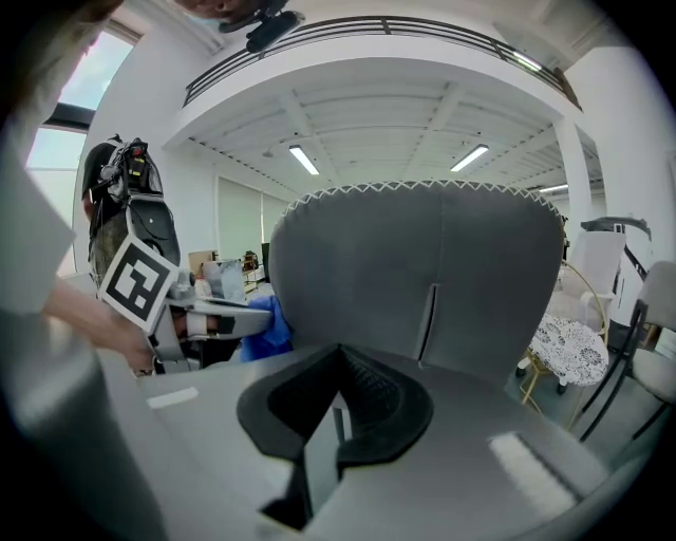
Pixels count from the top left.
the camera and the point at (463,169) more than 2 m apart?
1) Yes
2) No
1) Yes
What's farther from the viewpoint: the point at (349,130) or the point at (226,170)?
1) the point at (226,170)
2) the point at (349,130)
1) the point at (226,170)
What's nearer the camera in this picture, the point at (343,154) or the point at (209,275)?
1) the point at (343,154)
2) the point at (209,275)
2) the point at (209,275)
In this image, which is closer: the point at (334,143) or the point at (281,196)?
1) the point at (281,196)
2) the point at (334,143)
2) the point at (334,143)
